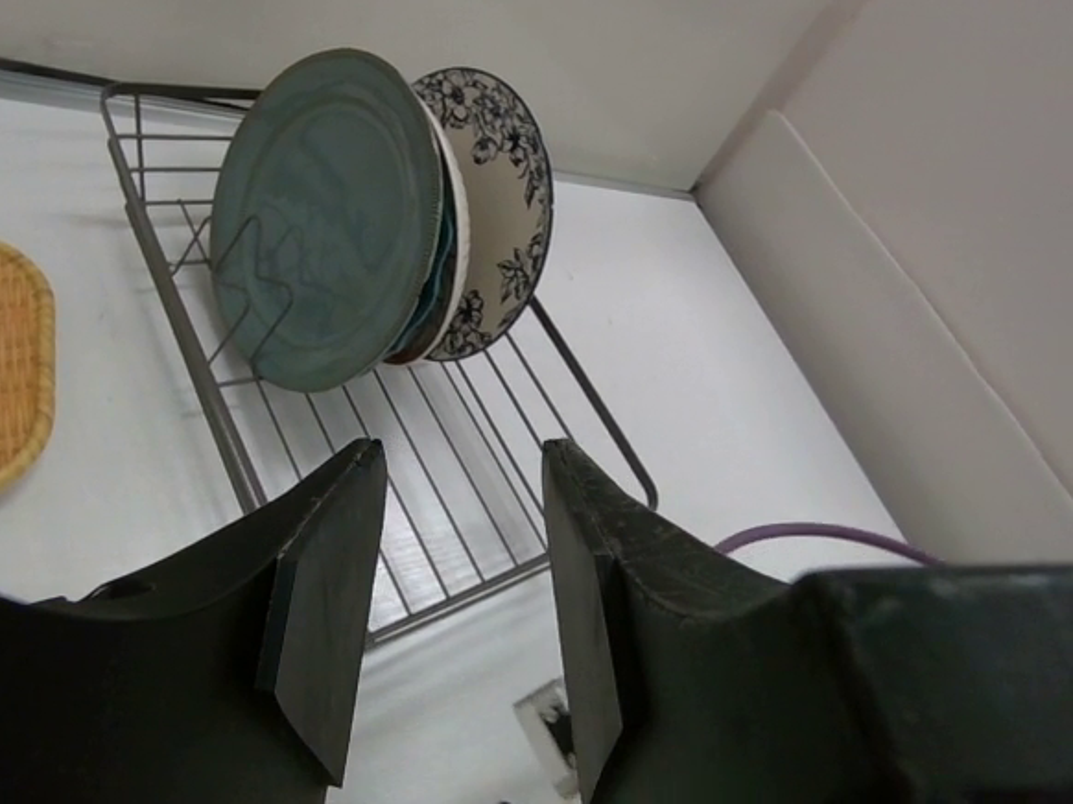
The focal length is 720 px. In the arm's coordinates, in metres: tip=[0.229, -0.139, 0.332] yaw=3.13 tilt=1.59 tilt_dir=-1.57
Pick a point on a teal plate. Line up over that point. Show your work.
Teal plate: at (329, 185)
Going straight down, the gripper lands at: (210, 766)
Offset right in the image ≈ -0.022 m (measured parallel to the ground, though from here the point appears right of the landing spot)
Offset up in the image ≈ 0.315 m
Image right, in the arm's axes = (cos(yaw), sin(yaw)) = (cos(3.13), sin(3.13)) = (-1.000, 0.012)
Image up, in the arm's axes = (-sin(yaw), cos(yaw)) = (-0.012, -1.000)
Move = offset right * image right + offset up * image up = -0.022 * (-1.000, 0.012) + 0.315 * (-0.012, -1.000) = (0.018, -0.315) m
Goal = tip + move = (0.229, -0.139) + (0.018, -0.315) = (0.247, -0.454) m
Length of the move = sqrt(0.018^2 + (-0.315)^2) = 0.316 m
Lined up before the move (within 0.02 m)? 0.316 >= 0.02, so no
